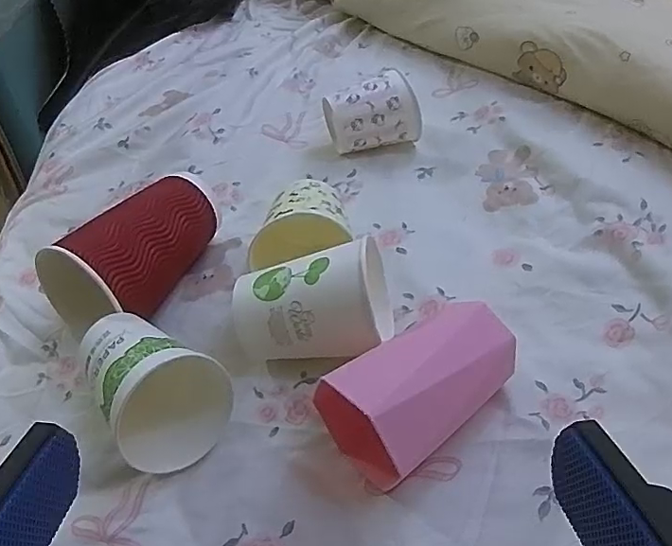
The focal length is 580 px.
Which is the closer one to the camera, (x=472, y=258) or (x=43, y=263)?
(x=43, y=263)

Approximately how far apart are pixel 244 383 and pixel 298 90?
358mm

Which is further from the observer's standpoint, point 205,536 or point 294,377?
point 294,377

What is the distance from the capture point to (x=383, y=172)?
48.1cm

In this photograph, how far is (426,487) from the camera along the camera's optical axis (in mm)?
276

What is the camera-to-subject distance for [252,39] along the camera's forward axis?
73.1cm

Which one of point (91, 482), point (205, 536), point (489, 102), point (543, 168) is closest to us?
point (205, 536)

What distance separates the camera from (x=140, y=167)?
0.53m

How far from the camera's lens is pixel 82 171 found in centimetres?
52.4

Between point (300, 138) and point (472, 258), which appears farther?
point (300, 138)

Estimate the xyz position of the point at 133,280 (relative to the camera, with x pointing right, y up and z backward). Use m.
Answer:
(-0.126, -0.005, -0.350)

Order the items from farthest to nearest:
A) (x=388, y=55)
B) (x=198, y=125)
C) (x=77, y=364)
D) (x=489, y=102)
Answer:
(x=388, y=55)
(x=198, y=125)
(x=489, y=102)
(x=77, y=364)

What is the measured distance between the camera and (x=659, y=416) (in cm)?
27.5

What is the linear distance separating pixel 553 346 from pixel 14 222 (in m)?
0.45

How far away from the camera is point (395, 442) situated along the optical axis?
0.25 metres

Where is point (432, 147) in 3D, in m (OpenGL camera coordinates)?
(0.084, 0.110, -0.498)

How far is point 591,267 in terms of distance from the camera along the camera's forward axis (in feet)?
1.19

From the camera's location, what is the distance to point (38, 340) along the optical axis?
1.261ft

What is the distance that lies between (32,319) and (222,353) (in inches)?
6.32

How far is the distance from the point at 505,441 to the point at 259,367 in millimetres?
151

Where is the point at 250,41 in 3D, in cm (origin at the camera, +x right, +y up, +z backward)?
(-11.2, 30.8, -72.6)

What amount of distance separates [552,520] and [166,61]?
0.66 metres

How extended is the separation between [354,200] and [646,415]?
27.2 cm
